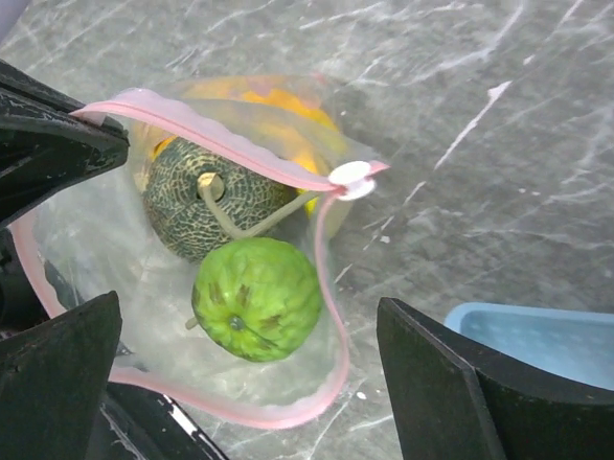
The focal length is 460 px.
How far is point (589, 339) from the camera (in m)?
0.361
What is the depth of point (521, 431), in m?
0.065
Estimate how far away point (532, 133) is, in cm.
39.0
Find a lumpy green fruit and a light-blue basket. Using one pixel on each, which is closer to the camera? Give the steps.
Lumpy green fruit: pixel (256, 298), depth ≈ 23.3 cm
Light-blue basket: pixel (605, 350), depth ≈ 35.8 cm
Compare the depths: 23.3 < 35.8
Closer: lumpy green fruit
